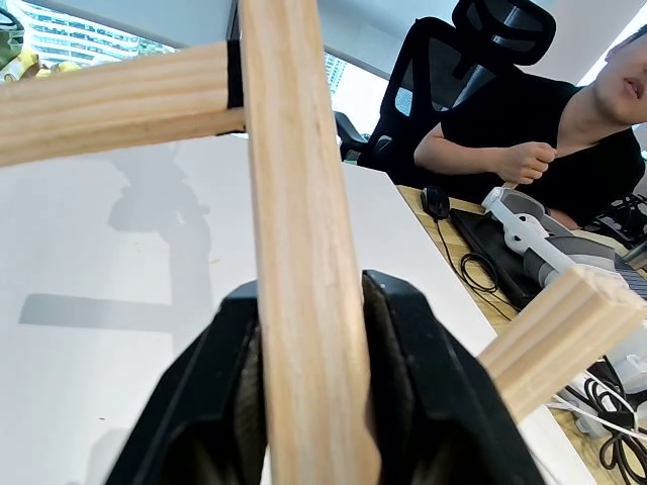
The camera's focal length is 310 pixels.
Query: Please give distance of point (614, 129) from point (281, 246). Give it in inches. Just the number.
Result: 37.9
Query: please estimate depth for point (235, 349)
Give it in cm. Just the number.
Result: 6.2
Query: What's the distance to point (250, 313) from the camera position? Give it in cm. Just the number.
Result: 7.2
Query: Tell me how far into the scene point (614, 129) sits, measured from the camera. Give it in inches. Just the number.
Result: 27.3
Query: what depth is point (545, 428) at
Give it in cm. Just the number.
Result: 35.4
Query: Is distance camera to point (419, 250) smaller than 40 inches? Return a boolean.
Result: True
